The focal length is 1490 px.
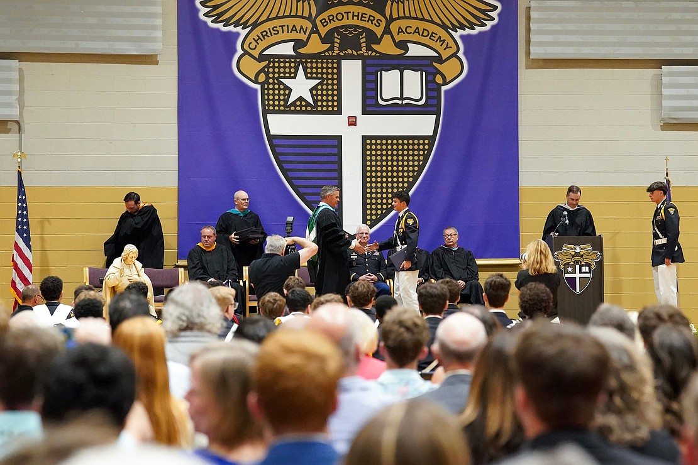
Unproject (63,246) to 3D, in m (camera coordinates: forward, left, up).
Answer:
(19.39, 3.72, -0.18)

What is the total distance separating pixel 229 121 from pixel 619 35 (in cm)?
550

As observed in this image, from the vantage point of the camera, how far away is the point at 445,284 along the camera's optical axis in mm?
12242

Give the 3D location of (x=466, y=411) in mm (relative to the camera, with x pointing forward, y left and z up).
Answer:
(4391, -348, -530)

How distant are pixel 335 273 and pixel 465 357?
10.4 meters

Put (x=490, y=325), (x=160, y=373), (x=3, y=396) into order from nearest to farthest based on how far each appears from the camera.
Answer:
(x=3, y=396) → (x=160, y=373) → (x=490, y=325)

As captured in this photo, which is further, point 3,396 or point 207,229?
point 207,229

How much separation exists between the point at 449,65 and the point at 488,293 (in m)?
10.3

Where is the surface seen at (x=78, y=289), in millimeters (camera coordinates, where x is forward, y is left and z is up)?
(12906, 2343, -499)

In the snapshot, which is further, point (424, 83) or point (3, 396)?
point (424, 83)

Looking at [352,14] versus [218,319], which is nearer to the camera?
[218,319]

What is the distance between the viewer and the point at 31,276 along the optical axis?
59.7 feet

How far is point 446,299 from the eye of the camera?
935 cm

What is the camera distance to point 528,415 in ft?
10.7

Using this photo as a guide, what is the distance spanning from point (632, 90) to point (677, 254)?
3061 mm

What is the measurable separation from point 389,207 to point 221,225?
2.38m

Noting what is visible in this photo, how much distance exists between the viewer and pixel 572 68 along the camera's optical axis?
20.6 meters

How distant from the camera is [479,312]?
22.2 ft

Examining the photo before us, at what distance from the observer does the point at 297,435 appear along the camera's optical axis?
3.15 meters

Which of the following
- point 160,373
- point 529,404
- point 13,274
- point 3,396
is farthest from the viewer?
point 13,274

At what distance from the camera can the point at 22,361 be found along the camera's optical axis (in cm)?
393

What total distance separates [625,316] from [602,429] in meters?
2.36

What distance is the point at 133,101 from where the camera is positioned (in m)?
19.7
